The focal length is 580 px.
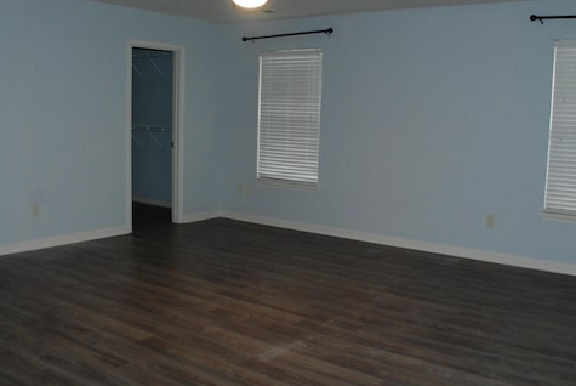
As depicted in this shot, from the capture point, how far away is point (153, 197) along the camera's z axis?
836cm

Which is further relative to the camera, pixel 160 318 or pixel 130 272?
pixel 130 272

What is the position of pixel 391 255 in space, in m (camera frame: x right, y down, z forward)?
(1.03, 0.62, 5.83)

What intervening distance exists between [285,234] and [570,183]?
3011mm

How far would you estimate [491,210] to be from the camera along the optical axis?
5633 mm

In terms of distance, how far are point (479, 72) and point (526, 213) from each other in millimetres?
1407

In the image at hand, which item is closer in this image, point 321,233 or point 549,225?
point 549,225

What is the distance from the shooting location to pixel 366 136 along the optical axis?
249 inches

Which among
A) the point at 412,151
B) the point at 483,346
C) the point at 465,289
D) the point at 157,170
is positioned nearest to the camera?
the point at 483,346

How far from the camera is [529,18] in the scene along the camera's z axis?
5.28 m

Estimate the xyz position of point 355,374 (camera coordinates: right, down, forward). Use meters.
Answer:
(0.37, 0.99, 3.20)

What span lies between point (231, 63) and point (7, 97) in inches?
113

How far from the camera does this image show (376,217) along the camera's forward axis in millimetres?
6356

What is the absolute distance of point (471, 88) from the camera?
5.65 meters

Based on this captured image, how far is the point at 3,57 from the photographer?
5.26 m

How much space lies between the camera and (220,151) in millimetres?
7603

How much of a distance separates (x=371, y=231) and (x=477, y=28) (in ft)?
7.69

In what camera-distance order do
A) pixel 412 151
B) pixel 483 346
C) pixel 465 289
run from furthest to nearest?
pixel 412 151 > pixel 465 289 > pixel 483 346

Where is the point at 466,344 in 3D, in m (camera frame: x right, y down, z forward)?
(1.11, 0.94, 3.65)

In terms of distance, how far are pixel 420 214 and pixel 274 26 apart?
2.84m

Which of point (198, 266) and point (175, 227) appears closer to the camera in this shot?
point (198, 266)

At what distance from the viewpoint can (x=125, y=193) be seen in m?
6.49

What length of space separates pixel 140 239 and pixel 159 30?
2.37 metres
